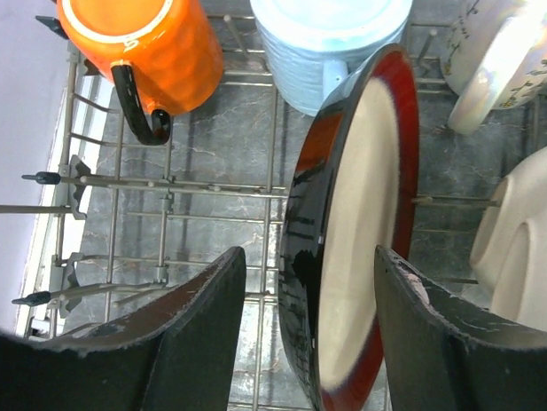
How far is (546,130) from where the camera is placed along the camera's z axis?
0.318m

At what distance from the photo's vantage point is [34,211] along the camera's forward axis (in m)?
0.272

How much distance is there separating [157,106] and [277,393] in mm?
270

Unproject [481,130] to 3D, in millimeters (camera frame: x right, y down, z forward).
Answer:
(189, -68, 330)

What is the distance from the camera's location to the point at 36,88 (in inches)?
15.48

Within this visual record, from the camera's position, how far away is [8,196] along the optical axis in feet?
1.283

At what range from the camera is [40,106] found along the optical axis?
15.75 inches

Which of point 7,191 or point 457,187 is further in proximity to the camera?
point 7,191

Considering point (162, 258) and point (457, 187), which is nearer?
point (457, 187)

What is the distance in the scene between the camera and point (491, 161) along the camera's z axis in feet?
1.073

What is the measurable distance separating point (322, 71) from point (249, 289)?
0.209 metres

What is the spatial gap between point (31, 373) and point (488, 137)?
36.9cm

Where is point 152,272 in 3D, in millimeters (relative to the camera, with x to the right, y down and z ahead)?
(-113, 63, 373)

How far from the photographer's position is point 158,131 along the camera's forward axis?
29.5 cm

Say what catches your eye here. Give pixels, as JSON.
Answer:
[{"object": "upright red-rimmed plate", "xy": [366, 170]}]

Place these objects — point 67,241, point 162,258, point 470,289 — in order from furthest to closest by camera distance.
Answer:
point 67,241
point 162,258
point 470,289

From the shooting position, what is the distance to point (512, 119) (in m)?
0.325

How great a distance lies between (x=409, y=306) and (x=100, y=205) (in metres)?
0.354
